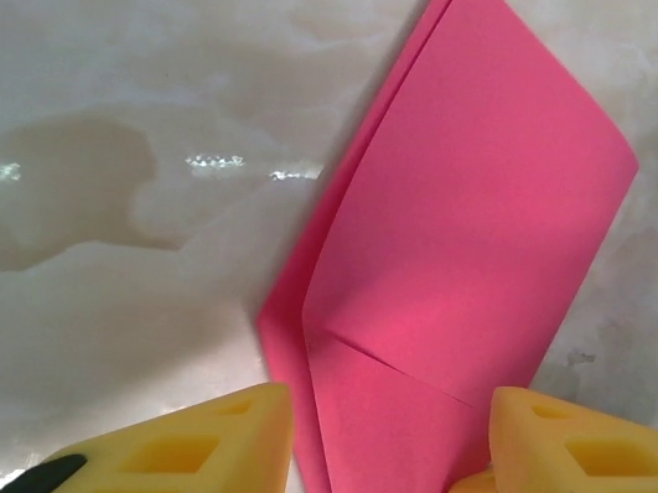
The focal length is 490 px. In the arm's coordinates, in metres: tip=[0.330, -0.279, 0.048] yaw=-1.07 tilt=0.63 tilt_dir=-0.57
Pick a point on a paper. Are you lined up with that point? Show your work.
Paper: at (439, 263)
Going straight down, the gripper lands at: (322, 350)
Offset right in the image ≈ 0.035 m
Offset up in the image ≈ 0.018 m
Image right, in the arm's axes = (cos(yaw), sin(yaw)) = (cos(-1.07), sin(-1.07)) = (0.480, -0.877)
Image up, in the arm's axes = (-sin(yaw), cos(yaw)) = (0.877, 0.480)
Move = offset right × image right + offset up × image up = 0.035 × (0.480, -0.877) + 0.018 × (0.877, 0.480) = (0.033, -0.022) m
New position = tip + move = (0.330, -0.279) + (0.033, -0.022) = (0.363, -0.301) m
Length of the move = √(0.033² + (-0.022)²) = 0.040 m
Lined up (within 0.02 m)? 0.040 ≥ 0.02, so no
